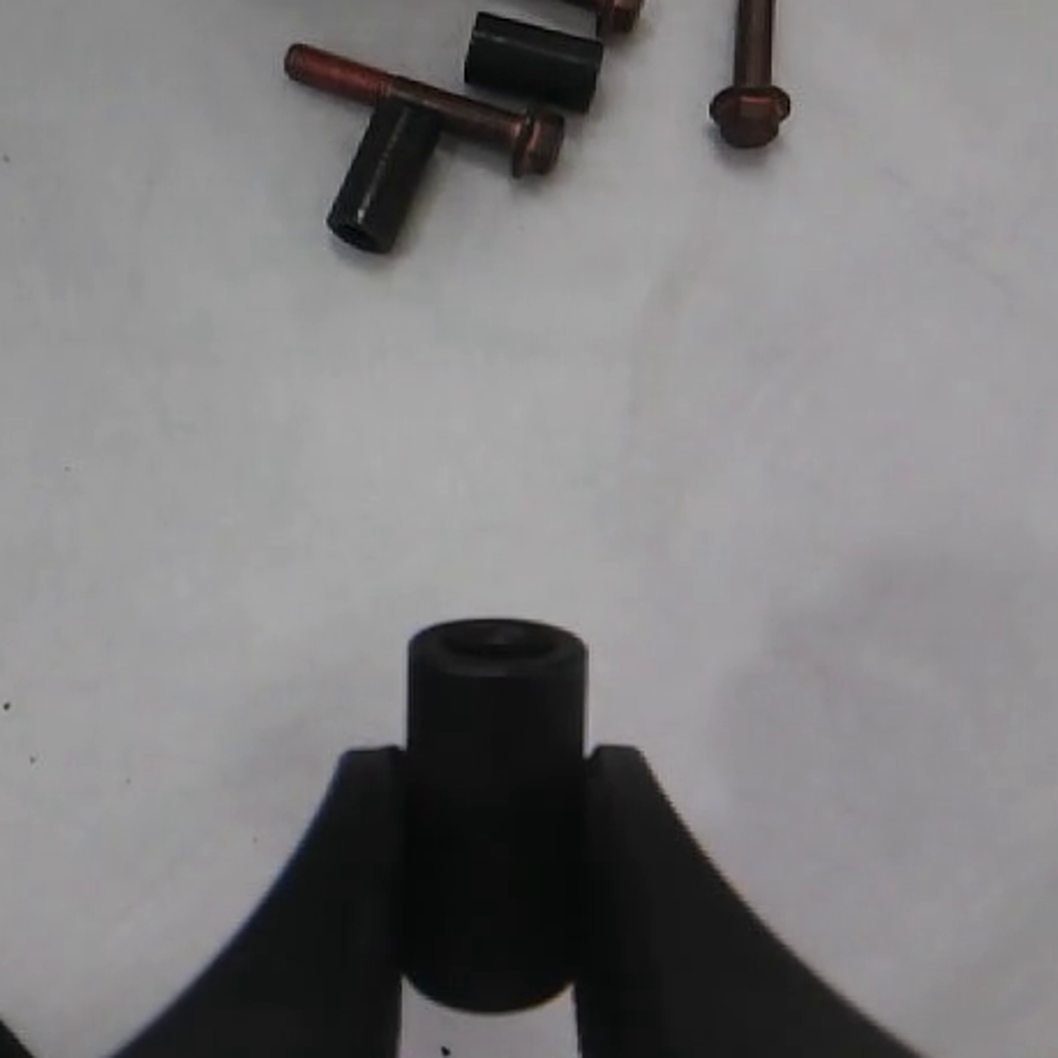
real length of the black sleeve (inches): 1.5
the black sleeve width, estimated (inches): 0.7
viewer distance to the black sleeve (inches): 4.1
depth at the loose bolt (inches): 11.2
